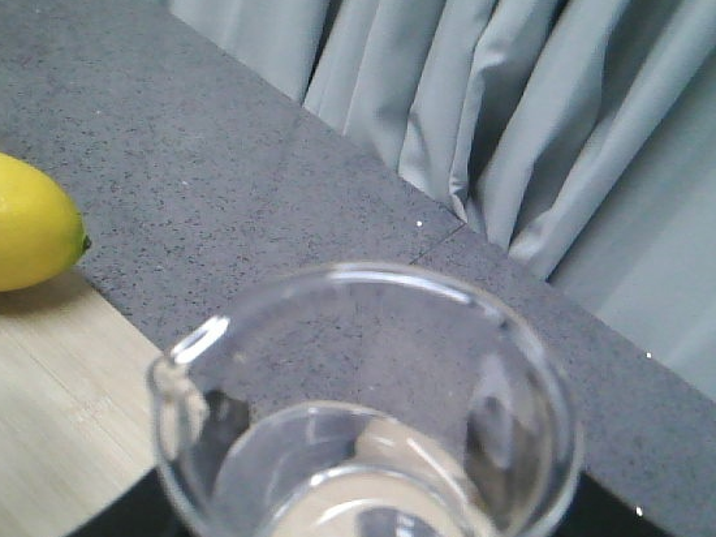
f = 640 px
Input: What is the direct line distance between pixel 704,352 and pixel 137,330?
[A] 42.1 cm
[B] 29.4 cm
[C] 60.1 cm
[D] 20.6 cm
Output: A
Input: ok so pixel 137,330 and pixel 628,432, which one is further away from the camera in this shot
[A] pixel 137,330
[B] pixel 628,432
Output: B
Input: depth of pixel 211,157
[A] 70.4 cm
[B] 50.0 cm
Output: B
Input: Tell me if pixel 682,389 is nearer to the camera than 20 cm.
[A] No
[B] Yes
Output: A
